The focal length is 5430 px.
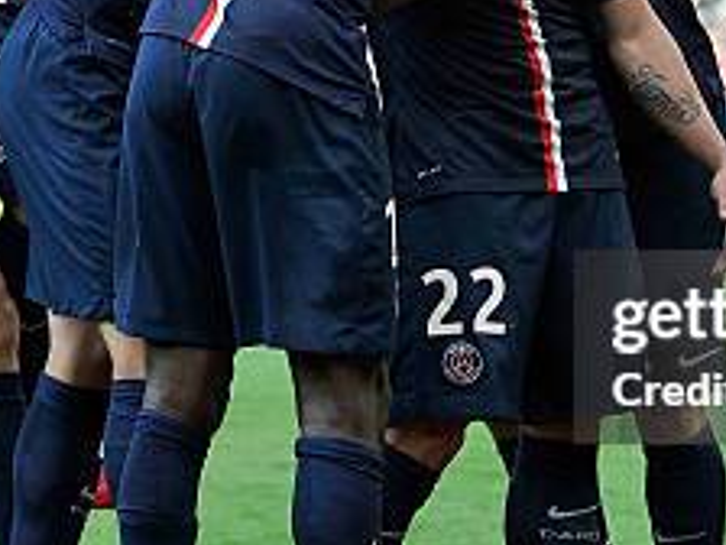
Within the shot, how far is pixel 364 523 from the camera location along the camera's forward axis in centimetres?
952

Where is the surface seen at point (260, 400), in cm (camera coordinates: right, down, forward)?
(-42, 52, 2215)

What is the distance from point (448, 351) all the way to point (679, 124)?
79 cm

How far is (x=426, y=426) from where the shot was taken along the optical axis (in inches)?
427

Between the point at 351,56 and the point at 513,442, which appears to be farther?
the point at 513,442

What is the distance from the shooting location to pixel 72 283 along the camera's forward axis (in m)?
10.6

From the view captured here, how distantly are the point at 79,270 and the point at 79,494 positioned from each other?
0.46 meters

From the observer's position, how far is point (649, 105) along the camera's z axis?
1069 centimetres

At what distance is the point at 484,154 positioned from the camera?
10.4 m

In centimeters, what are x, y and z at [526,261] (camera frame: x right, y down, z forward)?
(31, -2, 1030)

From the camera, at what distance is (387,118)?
34.9 ft

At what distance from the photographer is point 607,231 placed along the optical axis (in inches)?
415

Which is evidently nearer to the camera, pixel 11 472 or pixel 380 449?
pixel 380 449

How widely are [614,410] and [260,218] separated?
151cm

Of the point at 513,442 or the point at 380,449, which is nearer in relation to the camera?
the point at 380,449

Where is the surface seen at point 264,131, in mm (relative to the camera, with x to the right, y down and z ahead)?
(-171, -244, 9396)

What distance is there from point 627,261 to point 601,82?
494mm

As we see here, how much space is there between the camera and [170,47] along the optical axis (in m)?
9.60

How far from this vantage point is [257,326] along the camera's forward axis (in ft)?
31.1

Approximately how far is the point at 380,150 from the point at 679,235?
193cm

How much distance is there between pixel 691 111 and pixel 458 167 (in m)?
0.60
